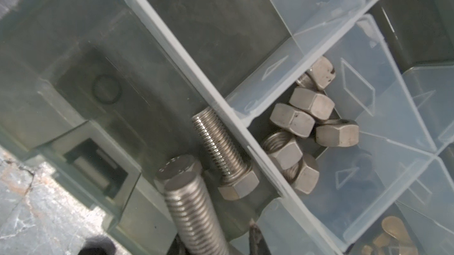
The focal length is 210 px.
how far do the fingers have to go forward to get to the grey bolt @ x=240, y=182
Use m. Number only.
0.030
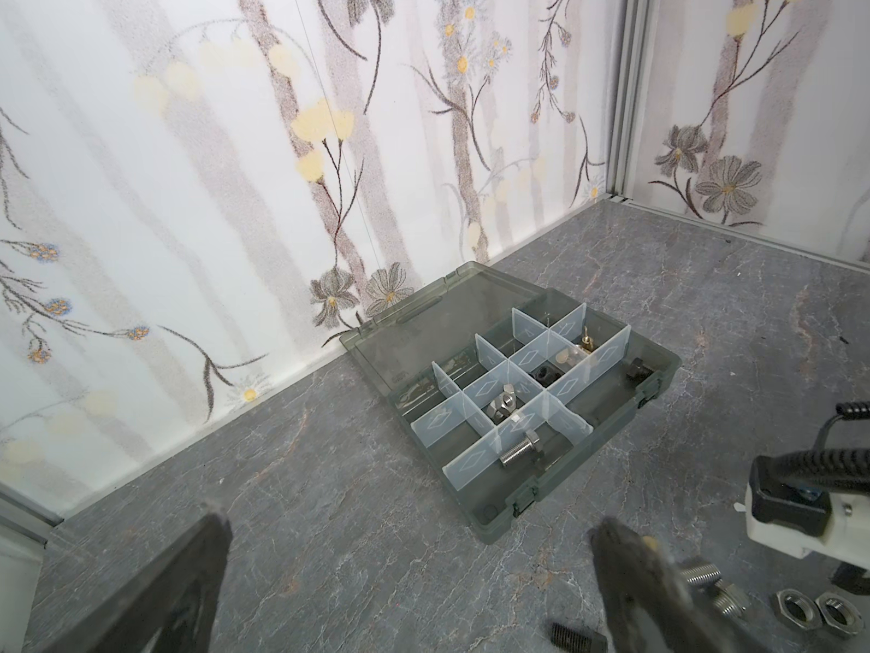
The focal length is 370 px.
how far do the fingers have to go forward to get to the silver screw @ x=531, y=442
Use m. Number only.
0.243
